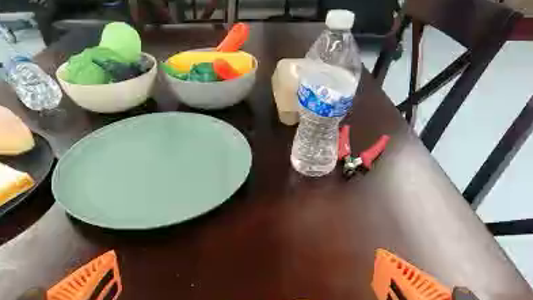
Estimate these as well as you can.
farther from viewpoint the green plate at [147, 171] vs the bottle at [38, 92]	The bottle.
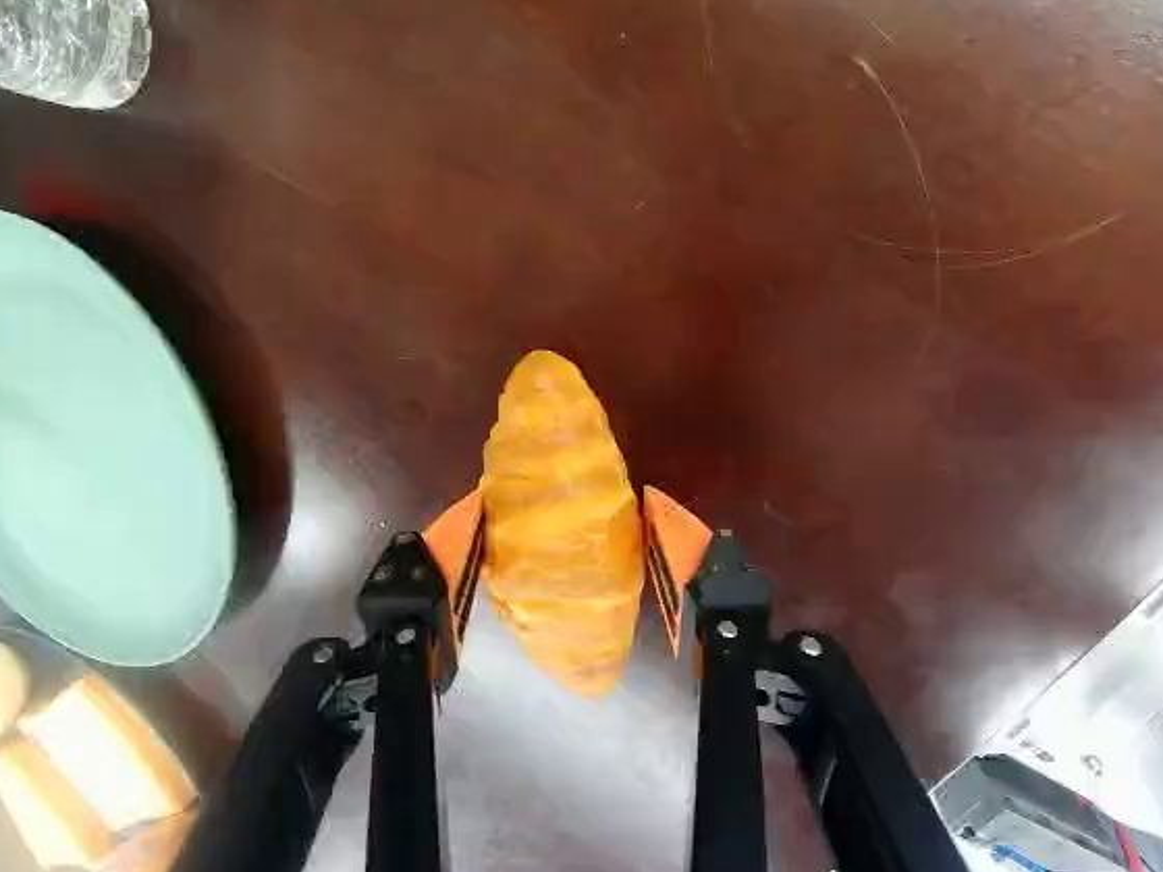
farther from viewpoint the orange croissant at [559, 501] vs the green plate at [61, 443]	The green plate.
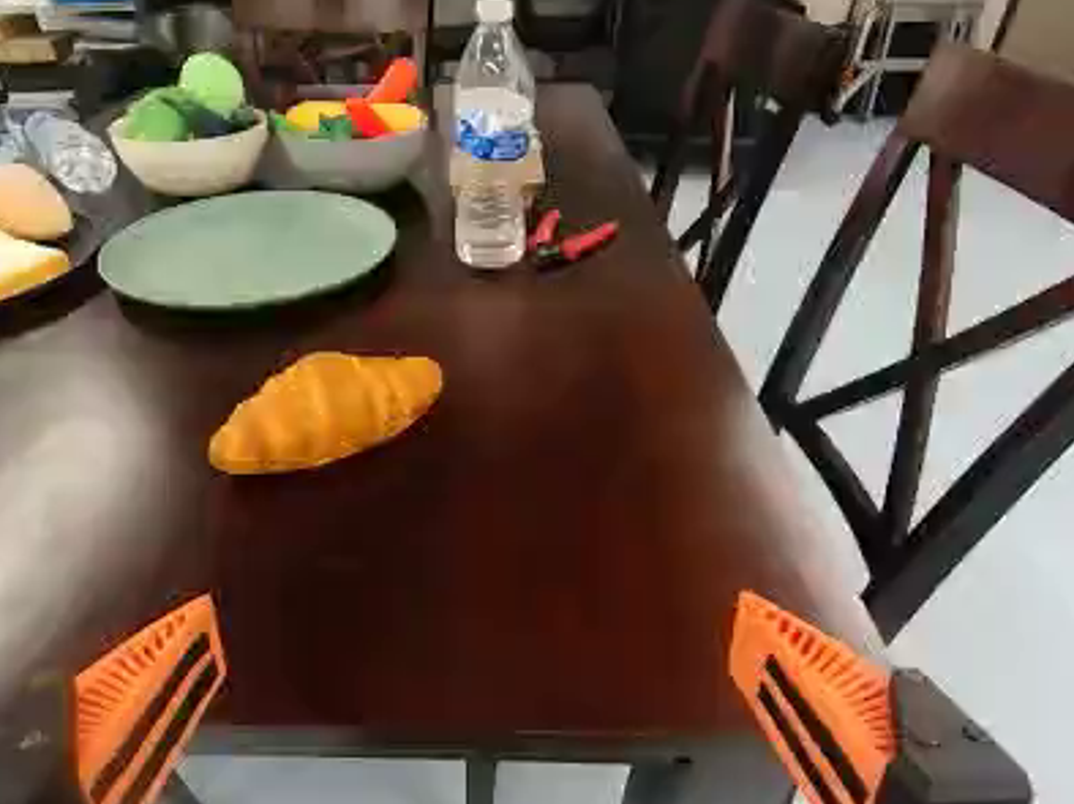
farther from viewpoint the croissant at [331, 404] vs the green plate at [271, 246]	The green plate.
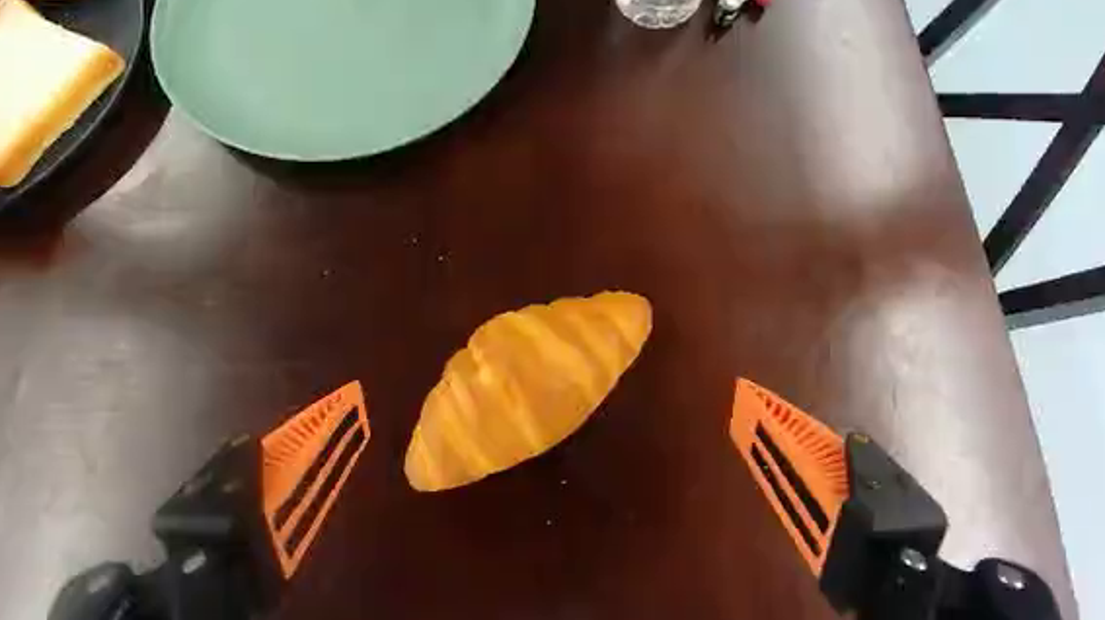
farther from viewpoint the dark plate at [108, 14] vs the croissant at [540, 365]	The dark plate.
